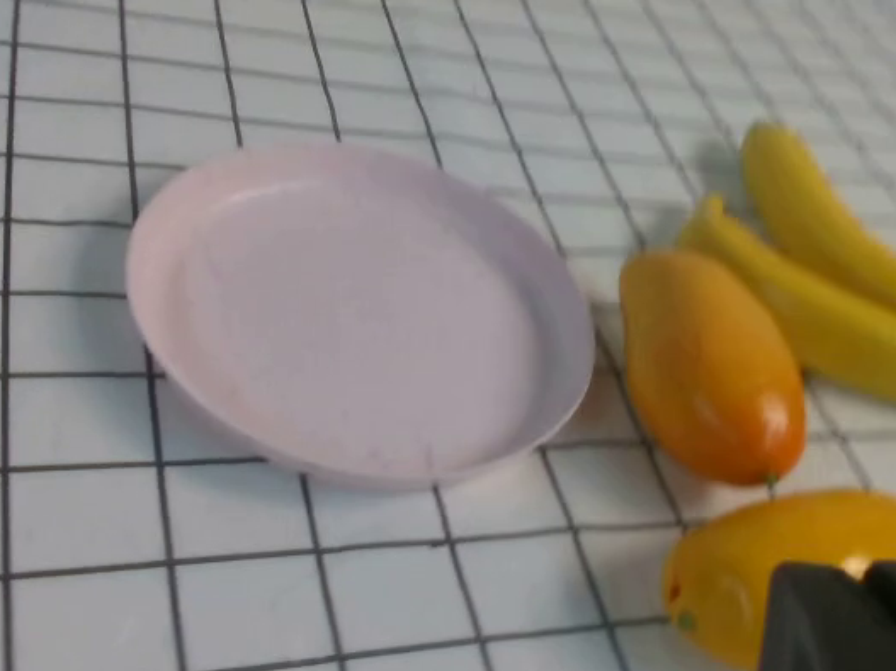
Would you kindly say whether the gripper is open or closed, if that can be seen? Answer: Can't tell; only part of it shows
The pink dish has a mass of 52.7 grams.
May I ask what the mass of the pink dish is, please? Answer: The pink dish has a mass of 52.7 grams.
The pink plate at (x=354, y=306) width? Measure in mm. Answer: about 176 millimetres
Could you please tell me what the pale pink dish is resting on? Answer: A white surface with dark grid lines
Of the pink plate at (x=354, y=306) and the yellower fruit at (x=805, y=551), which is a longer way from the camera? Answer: the pink plate
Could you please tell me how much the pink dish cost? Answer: Can't tell from the photo
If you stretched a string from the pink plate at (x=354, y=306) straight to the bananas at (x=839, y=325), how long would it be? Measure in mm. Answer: about 202 millimetres
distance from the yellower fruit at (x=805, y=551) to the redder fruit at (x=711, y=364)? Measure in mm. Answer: about 78 millimetres
